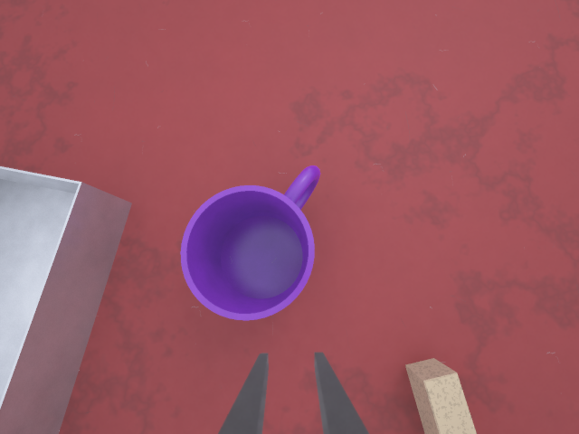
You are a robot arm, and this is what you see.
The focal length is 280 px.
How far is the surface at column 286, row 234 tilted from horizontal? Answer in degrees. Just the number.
0
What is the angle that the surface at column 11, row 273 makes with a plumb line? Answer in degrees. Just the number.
90
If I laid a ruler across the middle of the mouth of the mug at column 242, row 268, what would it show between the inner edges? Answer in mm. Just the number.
72
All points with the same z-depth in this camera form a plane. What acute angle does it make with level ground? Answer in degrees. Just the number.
11
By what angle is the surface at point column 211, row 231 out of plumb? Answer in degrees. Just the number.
2
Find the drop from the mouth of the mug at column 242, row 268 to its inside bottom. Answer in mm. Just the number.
65
